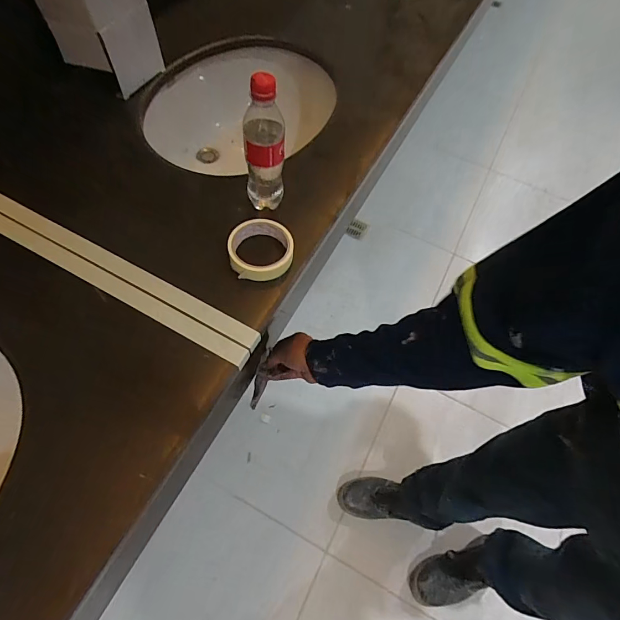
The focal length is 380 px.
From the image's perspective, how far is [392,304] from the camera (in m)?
1.49

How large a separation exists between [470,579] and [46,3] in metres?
1.48

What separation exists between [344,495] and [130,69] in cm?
112.5

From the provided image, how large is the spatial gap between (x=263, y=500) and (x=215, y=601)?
0.878 feet

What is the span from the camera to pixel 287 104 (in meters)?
0.86

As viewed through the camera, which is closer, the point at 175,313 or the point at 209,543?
the point at 175,313

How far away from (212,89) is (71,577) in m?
0.92

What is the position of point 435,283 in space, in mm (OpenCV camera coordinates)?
(510, -107, 1549)

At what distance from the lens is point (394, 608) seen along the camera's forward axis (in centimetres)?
105.1

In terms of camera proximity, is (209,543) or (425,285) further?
(425,285)

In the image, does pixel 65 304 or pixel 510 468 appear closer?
pixel 65 304

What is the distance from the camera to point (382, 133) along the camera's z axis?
2.428 ft

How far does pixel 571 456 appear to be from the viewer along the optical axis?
51.3cm

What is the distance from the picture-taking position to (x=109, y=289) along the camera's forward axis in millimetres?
507

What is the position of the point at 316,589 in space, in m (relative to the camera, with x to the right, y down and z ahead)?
(0.018, 0.778, 1.058)

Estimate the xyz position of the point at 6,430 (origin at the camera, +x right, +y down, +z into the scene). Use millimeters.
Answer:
(-451, 179, 565)

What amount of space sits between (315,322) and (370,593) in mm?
850

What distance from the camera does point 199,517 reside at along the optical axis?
3.587 ft

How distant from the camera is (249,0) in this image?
107.6 cm

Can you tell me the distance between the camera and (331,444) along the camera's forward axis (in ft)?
4.05

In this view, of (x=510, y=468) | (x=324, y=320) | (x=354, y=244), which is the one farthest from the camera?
(x=354, y=244)

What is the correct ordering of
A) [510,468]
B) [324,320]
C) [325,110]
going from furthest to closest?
[324,320]
[325,110]
[510,468]

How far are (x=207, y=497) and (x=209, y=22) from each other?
4.730 feet
